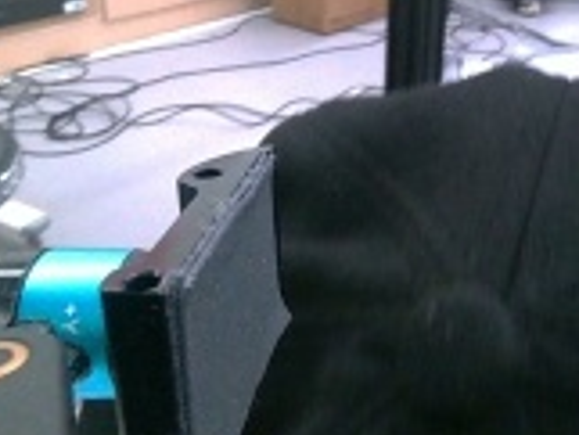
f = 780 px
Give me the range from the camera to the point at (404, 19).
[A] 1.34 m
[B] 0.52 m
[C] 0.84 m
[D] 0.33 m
A
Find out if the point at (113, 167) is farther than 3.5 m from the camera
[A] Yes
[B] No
B
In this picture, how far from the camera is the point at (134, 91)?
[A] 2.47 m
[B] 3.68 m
A
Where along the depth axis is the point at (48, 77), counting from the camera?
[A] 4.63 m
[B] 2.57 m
B
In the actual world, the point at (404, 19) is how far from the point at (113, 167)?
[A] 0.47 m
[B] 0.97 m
B
